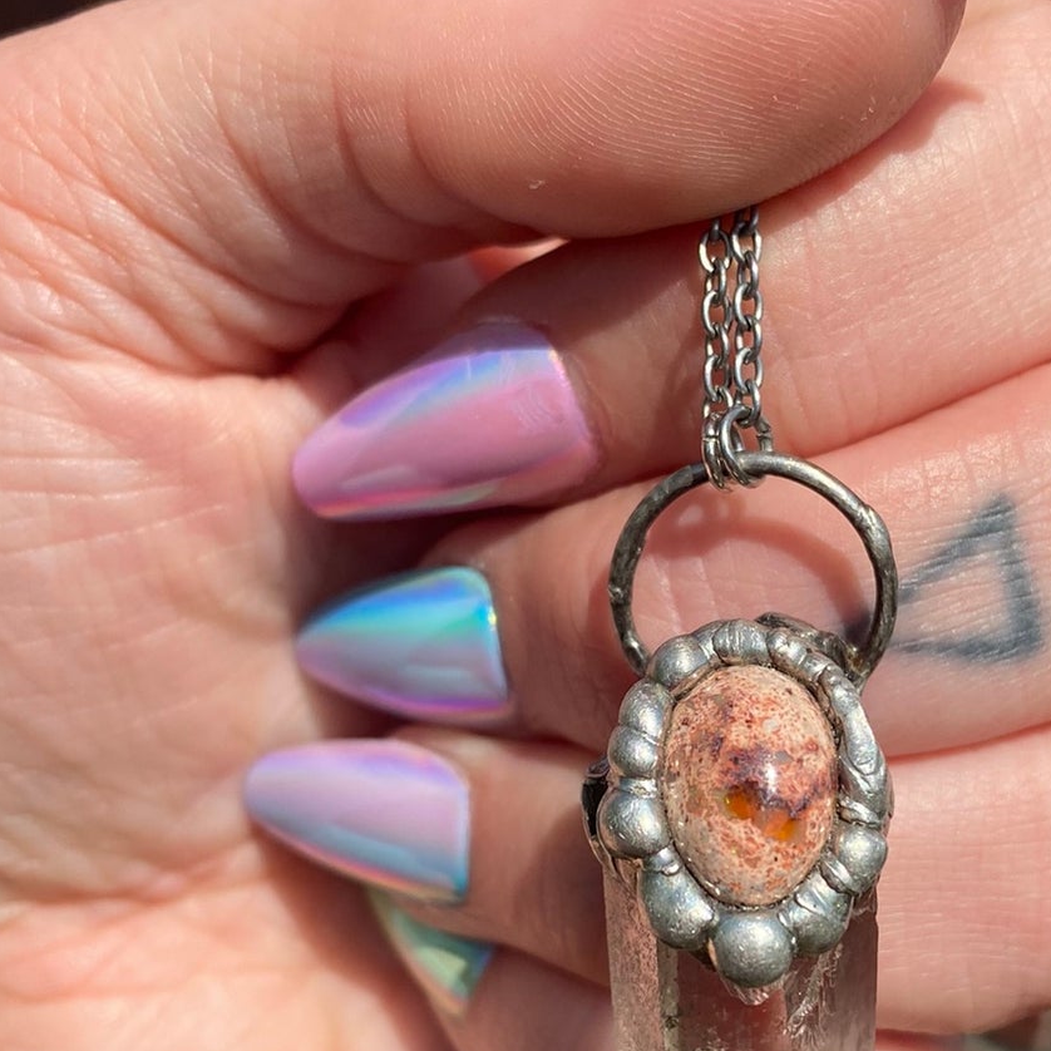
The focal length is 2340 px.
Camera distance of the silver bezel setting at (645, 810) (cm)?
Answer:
I'd estimate 13.3 cm.
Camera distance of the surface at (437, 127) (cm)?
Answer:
I'd estimate 13.3 cm.
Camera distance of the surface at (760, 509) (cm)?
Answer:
I'd estimate 14.5 cm.
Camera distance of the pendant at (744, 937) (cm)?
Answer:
I'd estimate 13.0 cm.
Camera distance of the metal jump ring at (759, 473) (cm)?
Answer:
I'd estimate 13.6 cm.
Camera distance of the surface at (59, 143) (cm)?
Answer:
I'd estimate 14.5 cm.
